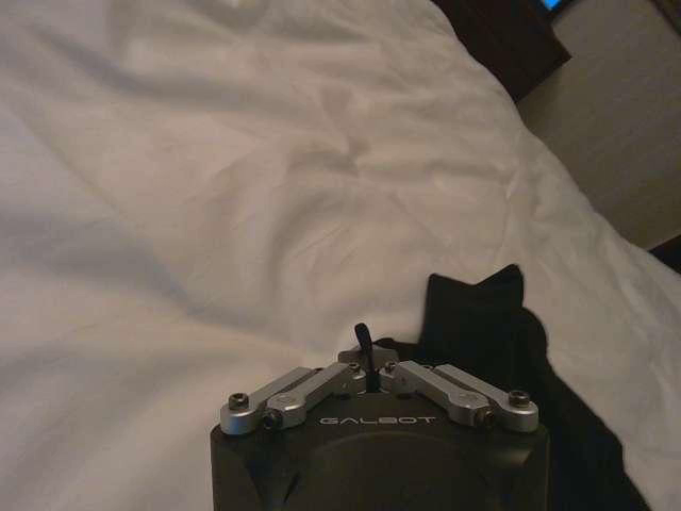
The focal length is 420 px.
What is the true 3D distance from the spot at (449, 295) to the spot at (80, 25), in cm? 26.6 cm
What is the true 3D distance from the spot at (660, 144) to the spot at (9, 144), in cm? 358.2 cm
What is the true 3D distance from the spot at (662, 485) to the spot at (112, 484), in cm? 54.2 cm
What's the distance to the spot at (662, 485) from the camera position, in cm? 44.5 cm
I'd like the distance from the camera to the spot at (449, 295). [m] 0.292 m
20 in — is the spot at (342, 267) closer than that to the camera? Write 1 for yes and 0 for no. 1
